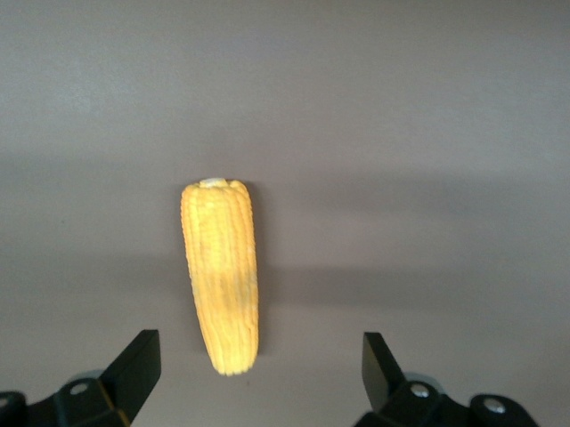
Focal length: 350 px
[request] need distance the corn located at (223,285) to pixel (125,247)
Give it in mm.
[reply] 99 millimetres
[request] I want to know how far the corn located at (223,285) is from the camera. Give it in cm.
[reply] 24.7 centimetres
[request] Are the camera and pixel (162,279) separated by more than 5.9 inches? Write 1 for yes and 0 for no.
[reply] 1
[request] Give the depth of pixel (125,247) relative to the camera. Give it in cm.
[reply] 28.4 centimetres
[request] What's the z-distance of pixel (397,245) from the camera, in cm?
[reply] 28.7 centimetres
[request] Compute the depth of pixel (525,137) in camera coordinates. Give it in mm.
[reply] 269 millimetres
